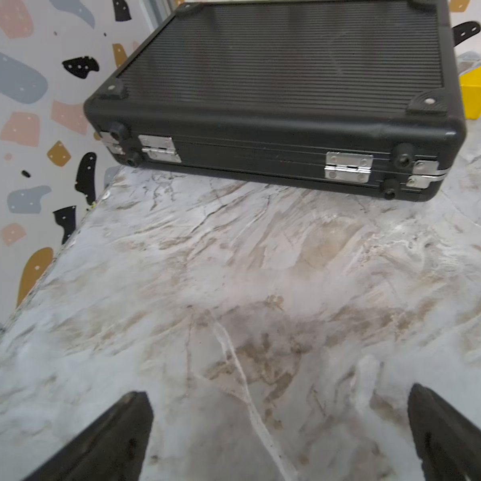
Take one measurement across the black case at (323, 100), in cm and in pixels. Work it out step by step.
True span ≈ 29.1 cm
Edges: (87, 100), (461, 100)
Span in pixels = 461 - 87 = 374 px
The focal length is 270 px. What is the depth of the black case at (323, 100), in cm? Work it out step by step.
Distance from the camera = focal length · true span / span in pixels = 270 · 29.1 / 374 = 21.0 cm
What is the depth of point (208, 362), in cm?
16.9
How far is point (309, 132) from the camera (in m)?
0.19
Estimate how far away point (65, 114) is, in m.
0.28
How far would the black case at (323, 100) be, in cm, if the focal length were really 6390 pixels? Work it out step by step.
Distance from the camera = focal length · true span / span in pixels = 6390 · 29.1 / 374 = 497.2 cm
